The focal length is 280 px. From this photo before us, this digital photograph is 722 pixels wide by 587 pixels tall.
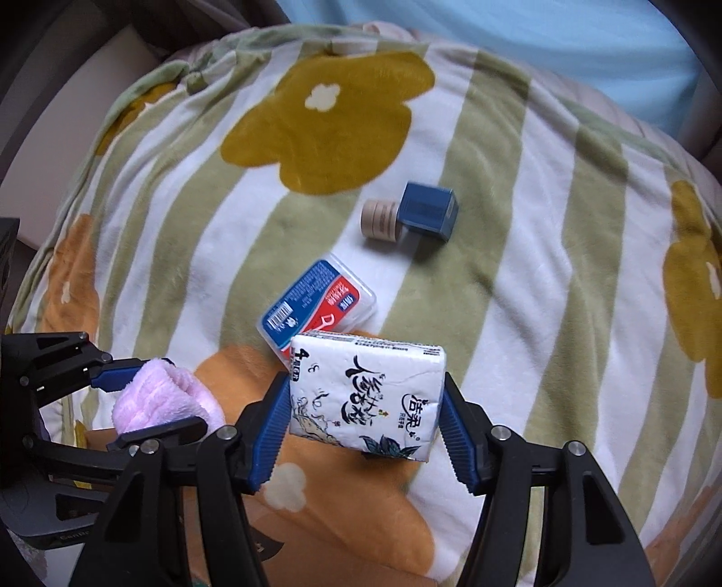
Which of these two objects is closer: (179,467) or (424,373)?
(179,467)

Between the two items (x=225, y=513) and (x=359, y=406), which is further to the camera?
(x=359, y=406)

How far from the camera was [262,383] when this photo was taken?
195 mm

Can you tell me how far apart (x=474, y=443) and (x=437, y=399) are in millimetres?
26

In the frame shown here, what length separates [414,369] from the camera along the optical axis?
0.09 m

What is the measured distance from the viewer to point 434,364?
0.09 m

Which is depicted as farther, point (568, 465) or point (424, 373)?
point (424, 373)

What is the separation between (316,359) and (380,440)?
0.04 m

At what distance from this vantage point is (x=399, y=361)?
0.10 meters

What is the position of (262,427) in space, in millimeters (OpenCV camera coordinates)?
(-30, 37, 75)

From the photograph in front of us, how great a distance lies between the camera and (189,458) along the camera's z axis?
0.198ft

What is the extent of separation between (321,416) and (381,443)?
0.03 metres

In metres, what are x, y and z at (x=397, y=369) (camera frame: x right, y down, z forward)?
(0.012, 0.022, 0.095)

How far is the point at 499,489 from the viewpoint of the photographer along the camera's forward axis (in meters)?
0.05

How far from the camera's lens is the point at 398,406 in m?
0.10

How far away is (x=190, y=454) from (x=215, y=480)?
2.0 centimetres

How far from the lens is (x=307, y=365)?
0.10 meters
